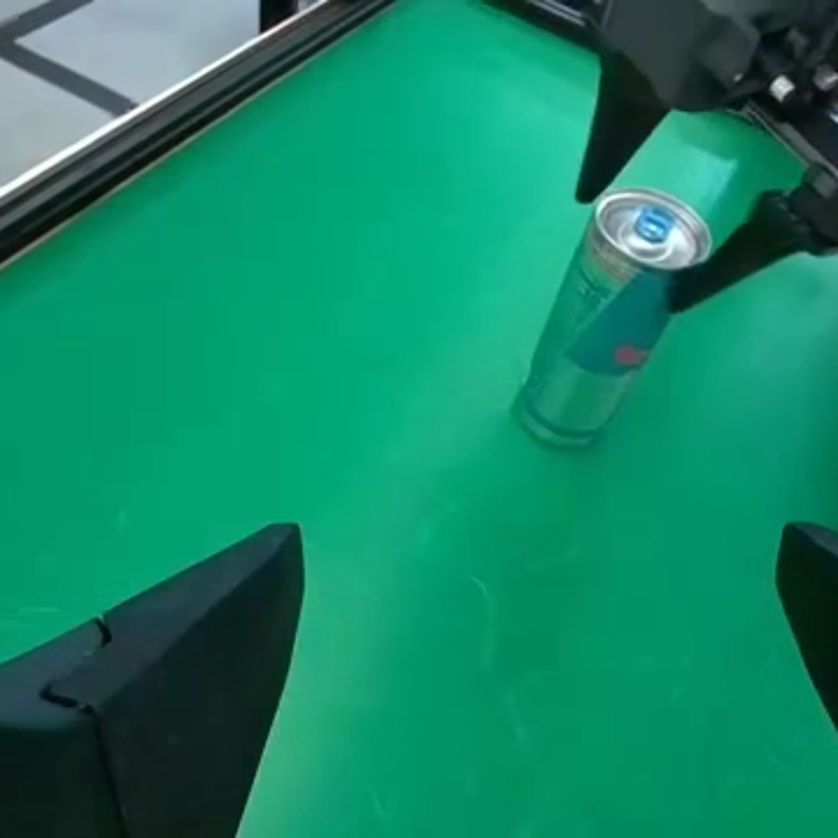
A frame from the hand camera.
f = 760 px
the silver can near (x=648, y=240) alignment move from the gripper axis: right by 2.5in / up by 0.9in
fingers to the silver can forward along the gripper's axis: 8.9in
